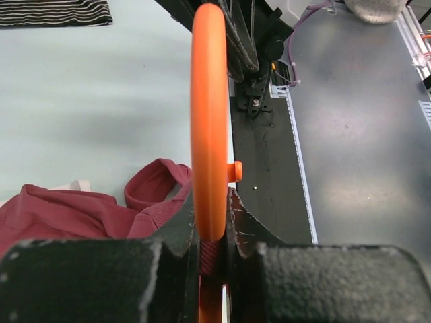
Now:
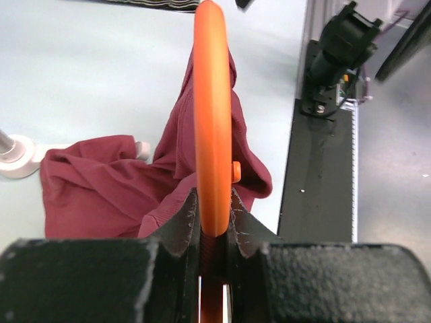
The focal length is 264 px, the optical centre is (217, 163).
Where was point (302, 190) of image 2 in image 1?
[255, 187]
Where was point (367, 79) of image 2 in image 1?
[293, 63]
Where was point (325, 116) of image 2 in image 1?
[261, 108]
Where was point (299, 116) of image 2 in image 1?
[237, 114]
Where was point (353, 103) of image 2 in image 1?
[284, 90]
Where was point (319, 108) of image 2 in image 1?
[254, 102]
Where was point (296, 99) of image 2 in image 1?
[231, 97]
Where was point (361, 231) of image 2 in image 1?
[315, 211]
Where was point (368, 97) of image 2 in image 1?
[297, 82]
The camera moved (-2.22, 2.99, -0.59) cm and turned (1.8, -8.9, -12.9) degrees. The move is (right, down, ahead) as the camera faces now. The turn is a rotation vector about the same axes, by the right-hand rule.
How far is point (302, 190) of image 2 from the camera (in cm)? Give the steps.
Match in image 1: (255, 187)
Lens distortion: small
Corrected for the turn = (255, 187) rotated by (-1.8, 8.9, 12.9) degrees = (290, 209)
Disparity in y = 209 - 190 = 19 px
Pixels from centre = 209 - 163 = 46 px
Depth = (focal length * move down - pixels from centre * move ahead) / disparity = (264 * 2.99 - 46 * (-0.59)) / 19 = (789.36 - (-27.14)) / 19 = 816.5 / 19 = 43.0 cm
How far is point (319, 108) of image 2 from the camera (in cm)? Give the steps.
Match in image 1: (254, 102)
Lens distortion: small
Corrected for the turn = (254, 102) rotated by (-1.8, 8.9, 12.9) degrees = (309, 123)
Disparity in y = 123 - 108 = 15 px
Pixels from centre = 123 - 163 = -40 px
Depth = (focal length * move down - pixels from centre * move ahead) / disparity = (264 * 2.99 - (-40) * (-0.59)) / 15 = (789.36 - 23.6) / 15 = 765.76 / 15 = 51.1 cm
